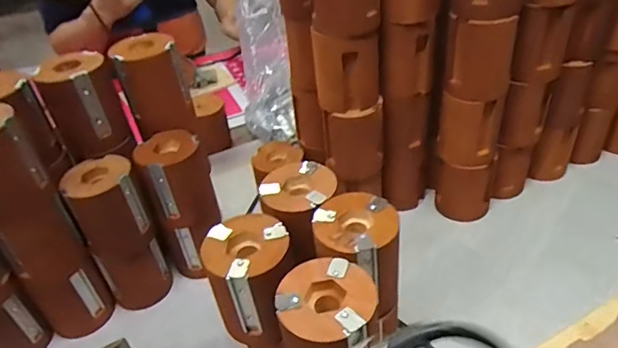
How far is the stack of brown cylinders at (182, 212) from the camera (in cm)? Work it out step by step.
Endpoints: (150, 137), (205, 275)
Real size ≈ 19.9 cm
Size in the image = √((205 - 150)² + (275 - 137)²) = 149 px
Focal length ≈ 470 px
Distance from the camera = focal length × real size / size in the image = 470 × 19.9 / 149 = 62.8 cm
